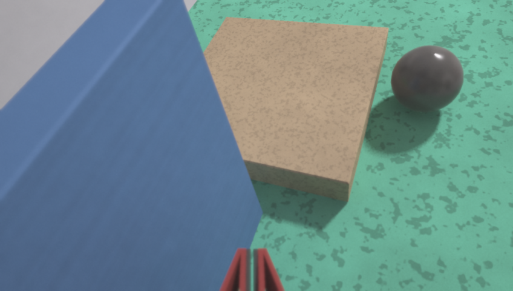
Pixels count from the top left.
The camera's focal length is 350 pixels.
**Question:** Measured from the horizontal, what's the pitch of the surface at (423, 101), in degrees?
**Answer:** 86°.

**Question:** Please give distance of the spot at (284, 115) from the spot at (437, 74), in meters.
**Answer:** 0.094 meters.

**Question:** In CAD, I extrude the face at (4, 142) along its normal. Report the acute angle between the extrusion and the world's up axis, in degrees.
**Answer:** 0°.

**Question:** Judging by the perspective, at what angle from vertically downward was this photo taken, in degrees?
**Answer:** 38°.

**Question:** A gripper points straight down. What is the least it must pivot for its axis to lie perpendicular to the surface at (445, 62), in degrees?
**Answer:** 24°.

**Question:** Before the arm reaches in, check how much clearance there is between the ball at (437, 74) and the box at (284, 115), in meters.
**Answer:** 0.009 meters.

